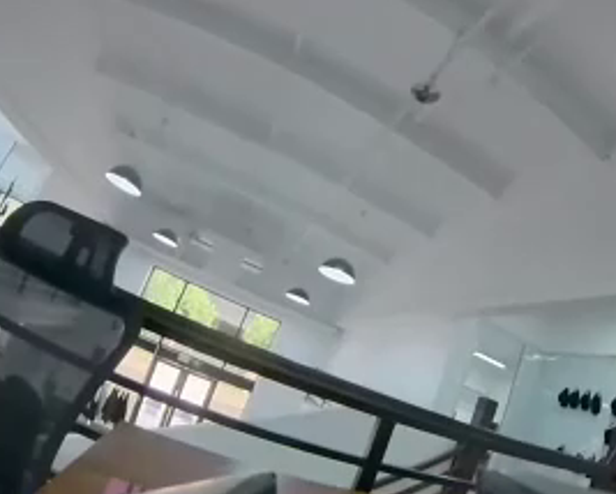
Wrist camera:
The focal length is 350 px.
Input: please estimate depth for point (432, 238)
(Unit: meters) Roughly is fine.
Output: Roughly 5.2 m.
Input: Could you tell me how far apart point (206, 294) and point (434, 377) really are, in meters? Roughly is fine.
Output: They're about 4.4 m apart.
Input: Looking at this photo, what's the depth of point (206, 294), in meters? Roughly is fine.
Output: 6.5 m, roughly.
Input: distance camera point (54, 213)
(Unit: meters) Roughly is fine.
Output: Roughly 0.8 m from the viewpoint.
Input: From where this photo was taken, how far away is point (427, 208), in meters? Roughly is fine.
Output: The camera is 4.9 m from point (427, 208).
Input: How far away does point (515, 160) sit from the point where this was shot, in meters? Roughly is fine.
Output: It's about 3.3 m away.
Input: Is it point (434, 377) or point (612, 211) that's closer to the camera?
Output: It's point (612, 211).
